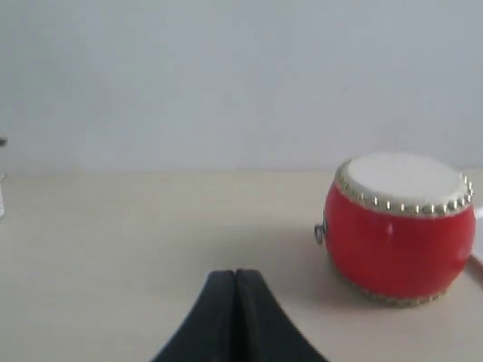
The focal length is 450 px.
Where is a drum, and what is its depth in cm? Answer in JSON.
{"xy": [397, 230], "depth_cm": 38.7}
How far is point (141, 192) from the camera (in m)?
0.65
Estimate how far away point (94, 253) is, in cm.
51.3
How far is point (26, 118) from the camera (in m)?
0.67
